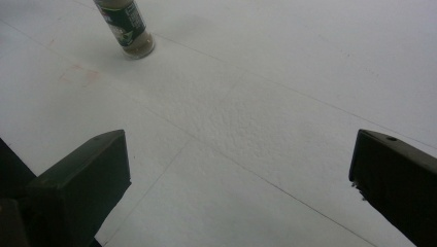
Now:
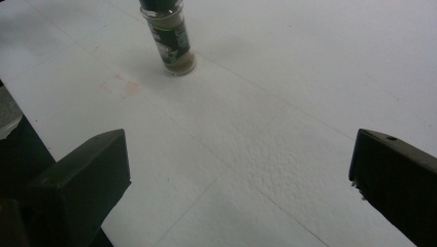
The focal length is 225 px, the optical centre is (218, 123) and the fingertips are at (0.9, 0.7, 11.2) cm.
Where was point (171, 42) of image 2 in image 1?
[124, 23]
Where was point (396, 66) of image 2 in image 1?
[346, 25]
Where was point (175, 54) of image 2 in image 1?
[130, 35]
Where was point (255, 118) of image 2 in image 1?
[215, 89]
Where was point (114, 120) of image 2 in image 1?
[77, 110]
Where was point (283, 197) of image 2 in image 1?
[247, 157]
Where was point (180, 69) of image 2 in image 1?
[139, 51]
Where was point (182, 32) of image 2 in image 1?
[134, 11]
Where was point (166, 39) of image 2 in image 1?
[117, 20]
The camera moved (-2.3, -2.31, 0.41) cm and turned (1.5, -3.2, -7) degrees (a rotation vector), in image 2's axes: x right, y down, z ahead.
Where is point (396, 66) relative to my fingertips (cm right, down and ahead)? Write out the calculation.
Same point in image 1: (346, 25)
Lens distortion: small
Corrected for the turn = (346, 25) rotated by (-1.5, 3.2, 7) degrees = (373, 46)
Disparity in x = 373 − 396 = -23 px
Pixels from centre = 373 − 218 = 155 px
Depth = (focal length × move right − pixels from centre × move ahead) ÷ disparity = (225 × (-2.3) − 155 × 0.41) ÷ (-23) = (-517.5 − 63.55) ÷ (-23) = -581.05 ÷ (-23) = 25.3 cm
Right of the camera ≈ 20.3 cm
Down from the camera ≈ -6.5 cm
Offset = (right, down, depth) − fingertips = (20.3, -6.5, 25.3) − (0.9, 0.7, 11.2) = (19.4, -7.2, 14.1) cm
Between the fingers? no
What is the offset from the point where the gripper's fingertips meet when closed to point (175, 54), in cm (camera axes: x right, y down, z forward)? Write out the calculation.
Same point in image 1: (130, 35)
Lens distortion: small
Corrected for the turn = (130, 35) rotated by (-1.5, 3.2, 7) degrees = (156, 34)
Disparity in y = 34 − 54 = -20 px
Pixels from centre = 34 − 123 = -89 px
Depth = (focal length × move down − pixels from centre × move ahead) ÷ disparity = (225 × (-2.31) − (-89) × 0.41) ÷ (-20) = (-519.75 − (-36.49)) ÷ (-20) = -483.26 ÷ (-20) = 24.2 cm
Right of the camera = (x − centre x) × depth ÷ focal length = (175 − 218) × 24.2 ÷ 225 = -4.6 cm
Down from the camera = (y − centre y) × depth ÷ focal length = (54 − 123) × 24.2 ÷ 225 = -7.4 cm
Offset = (right, down, depth) − fingertips = (-4.6, -7.4, 24.2) − (0.9, 0.7, 11.2) = (-5.5, -8.1, 13.0) cm
Between the fingers? no
